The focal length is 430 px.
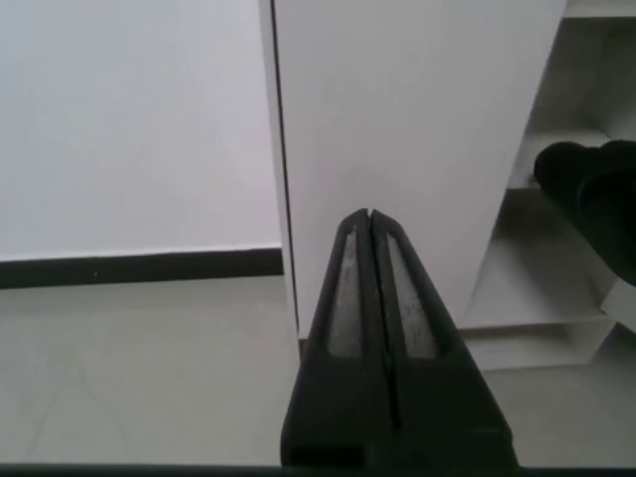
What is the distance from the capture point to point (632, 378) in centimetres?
64.8

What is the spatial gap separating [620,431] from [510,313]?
24.2cm

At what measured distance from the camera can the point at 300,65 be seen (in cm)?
32.9

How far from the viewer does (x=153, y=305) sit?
2.391 ft

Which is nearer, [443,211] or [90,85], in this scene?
[443,211]

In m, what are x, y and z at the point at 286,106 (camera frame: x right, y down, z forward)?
(-0.025, -0.106, 0.349)

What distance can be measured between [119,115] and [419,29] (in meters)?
0.439

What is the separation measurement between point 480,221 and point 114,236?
56.4 centimetres

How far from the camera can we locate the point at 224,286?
749 mm

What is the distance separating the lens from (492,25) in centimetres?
32.0

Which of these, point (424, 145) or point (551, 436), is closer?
point (424, 145)

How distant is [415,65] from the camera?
336 millimetres

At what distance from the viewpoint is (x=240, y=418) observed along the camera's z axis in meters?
0.604

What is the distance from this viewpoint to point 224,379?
64.2cm

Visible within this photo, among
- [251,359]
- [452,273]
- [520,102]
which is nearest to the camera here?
[520,102]

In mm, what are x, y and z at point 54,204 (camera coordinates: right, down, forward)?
(-400, -51, 666)

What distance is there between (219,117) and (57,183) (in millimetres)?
267
